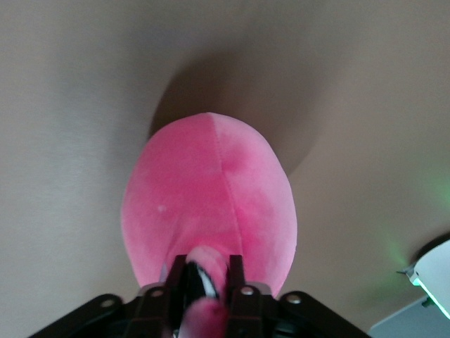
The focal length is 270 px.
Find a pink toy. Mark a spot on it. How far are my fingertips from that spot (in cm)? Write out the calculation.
Where the fingertips would meet: pixel (208, 269), depth ≈ 16.4 cm
Pink toy: pixel (208, 197), depth ≈ 16.1 cm
Forward = object depth − fingertip depth = 16.1 − 16.4 = -0.3 cm
Right of the fingertips ≈ 0.0 cm
Down from the fingertips ≈ -4.4 cm
Distance = √(forward² + right² + down²) = √((-0.3)² + 0.0² + (-4.4)²) = 4.4 cm
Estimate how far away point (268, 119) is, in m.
0.259
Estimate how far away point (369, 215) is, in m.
0.393
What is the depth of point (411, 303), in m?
0.684
